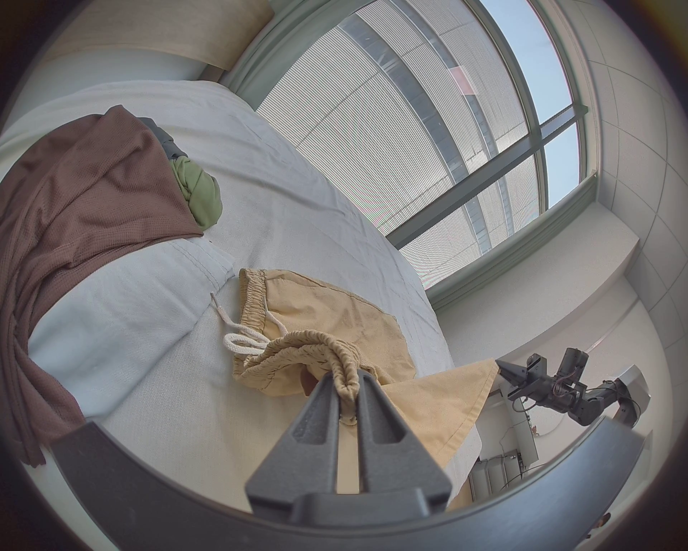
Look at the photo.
Estimate the distance that separates the spot at pixel (x=492, y=222) and the spot at pixel (x=298, y=251). (Unit: meters)
Answer: around 1.815 metres
Estimate the distance that separates the spot at pixel (x=200, y=317) and the spot at pixel (x=206, y=143). (Unit: meters)
Answer: around 0.407 metres
Estimate the distance that separates the spot at pixel (x=173, y=298) and the spot at pixel (x=197, y=337). (Unit: meters)
Answer: around 0.050 metres
